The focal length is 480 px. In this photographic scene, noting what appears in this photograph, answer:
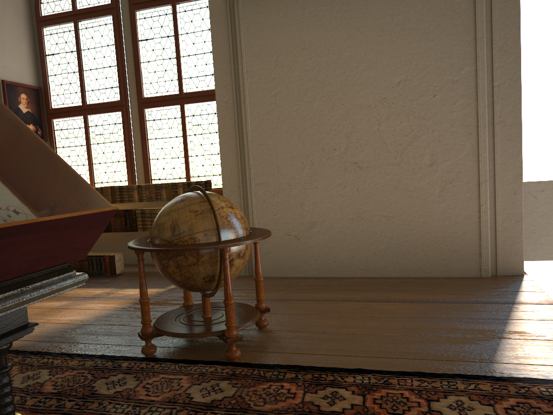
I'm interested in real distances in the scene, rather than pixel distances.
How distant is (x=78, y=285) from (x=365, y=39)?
544 cm

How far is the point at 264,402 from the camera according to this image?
313 centimetres

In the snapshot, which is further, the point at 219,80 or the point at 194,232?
the point at 219,80

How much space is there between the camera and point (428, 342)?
4.05m

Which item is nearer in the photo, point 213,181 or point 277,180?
point 277,180

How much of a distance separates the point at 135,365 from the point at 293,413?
1.57 m

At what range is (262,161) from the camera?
679 cm

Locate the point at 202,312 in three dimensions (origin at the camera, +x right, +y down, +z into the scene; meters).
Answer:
(-0.70, 0.90, 4.53)

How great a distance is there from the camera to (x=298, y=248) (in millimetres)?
6783

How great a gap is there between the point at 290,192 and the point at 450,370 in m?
3.72

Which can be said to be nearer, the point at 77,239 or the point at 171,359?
the point at 77,239

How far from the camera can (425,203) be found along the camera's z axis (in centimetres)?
624

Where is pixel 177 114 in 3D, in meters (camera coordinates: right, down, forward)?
(-1.67, -1.74, 8.13)

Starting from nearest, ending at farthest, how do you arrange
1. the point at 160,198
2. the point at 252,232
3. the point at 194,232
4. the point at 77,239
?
the point at 77,239 < the point at 194,232 < the point at 252,232 < the point at 160,198

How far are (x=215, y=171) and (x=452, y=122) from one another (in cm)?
384

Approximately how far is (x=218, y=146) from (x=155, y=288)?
2656 millimetres

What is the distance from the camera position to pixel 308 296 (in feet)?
18.9

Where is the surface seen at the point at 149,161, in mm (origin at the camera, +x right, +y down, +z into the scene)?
(-2217, -976, 8384)

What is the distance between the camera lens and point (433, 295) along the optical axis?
17.8 ft

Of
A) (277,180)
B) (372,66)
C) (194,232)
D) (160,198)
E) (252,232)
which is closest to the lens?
(194,232)

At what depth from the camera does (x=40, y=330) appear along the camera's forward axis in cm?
509

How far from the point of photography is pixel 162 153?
8299mm

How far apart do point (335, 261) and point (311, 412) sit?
378cm
